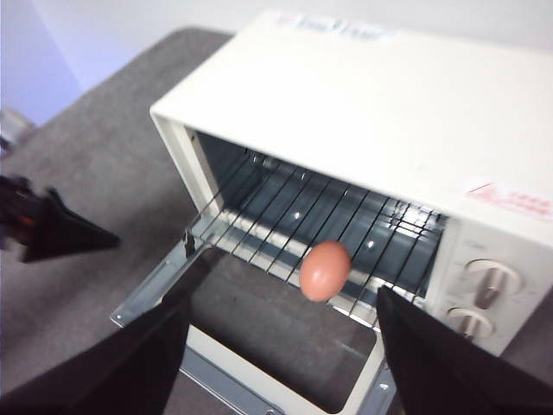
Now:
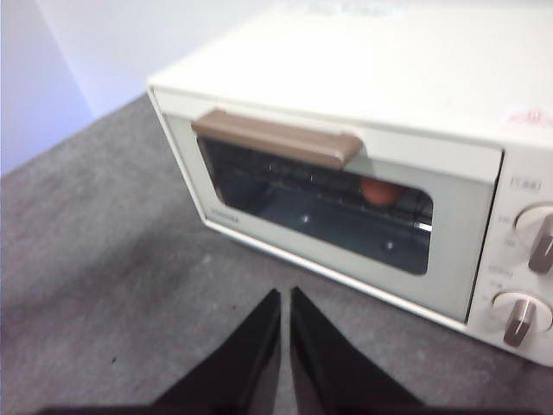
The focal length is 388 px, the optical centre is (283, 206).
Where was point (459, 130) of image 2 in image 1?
[426, 200]
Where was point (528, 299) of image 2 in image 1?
[475, 316]
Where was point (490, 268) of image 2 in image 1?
[447, 292]
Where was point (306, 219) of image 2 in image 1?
[296, 216]
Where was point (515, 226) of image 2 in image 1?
[466, 269]
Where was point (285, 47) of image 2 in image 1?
[279, 76]
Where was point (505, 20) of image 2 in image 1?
[480, 62]
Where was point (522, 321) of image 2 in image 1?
[468, 334]
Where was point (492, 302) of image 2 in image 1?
[448, 313]
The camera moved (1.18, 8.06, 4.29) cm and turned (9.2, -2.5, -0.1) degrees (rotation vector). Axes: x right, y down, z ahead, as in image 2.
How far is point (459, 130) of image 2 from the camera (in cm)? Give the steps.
Same point in image 1: (426, 200)
Lens distortion: small
With the camera's turn undone = (426, 200) rotated by (-9.2, 2.5, 0.1) degrees = (447, 263)
Parallax in y = 263 - 130 = 133 px
Pixels from centre = 263 - 206 = 57 px
Depth = (focal length · move down - pixels from centre · move ahead) / parallax = (388 · 8.06 - 57 · 4.29) / 133 = (3127.28 - 244.53) / 133 = 2882.75 / 133 = 21.7 cm
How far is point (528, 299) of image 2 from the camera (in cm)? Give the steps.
Same point in image 1: (475, 316)
Lens distortion: small
With the camera's turn undone = (475, 316) rotated by (-9.2, 2.5, 0.1) degrees = (509, 391)
Parallax in y = 391 - 299 = 92 px
Pixels from centre = 391 - 206 = 185 px
Depth = (focal length · move down - pixels from centre · move ahead) / parallax = (388 · 8.06 - 185 · 4.29) / 92 = (3127.28 - 793.65) / 92 = 2333.63 / 92 = 25.4 cm
